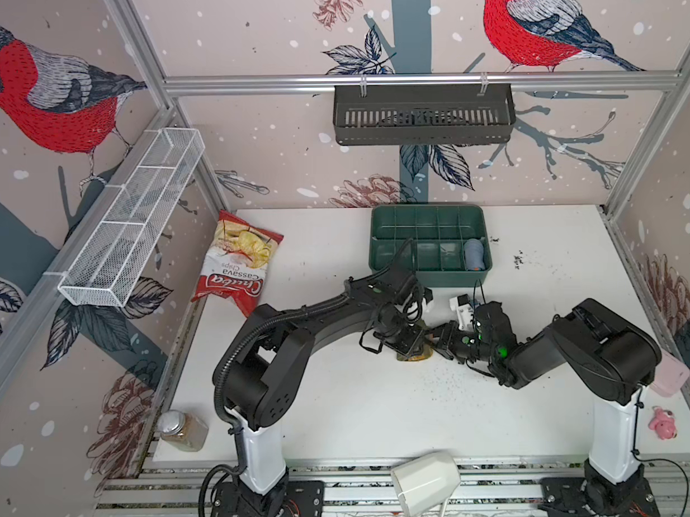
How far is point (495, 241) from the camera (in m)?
1.152
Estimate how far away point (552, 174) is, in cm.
118.8
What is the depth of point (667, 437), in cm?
80.4
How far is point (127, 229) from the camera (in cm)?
77.1
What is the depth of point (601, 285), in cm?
106.2
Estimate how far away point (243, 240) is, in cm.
105.8
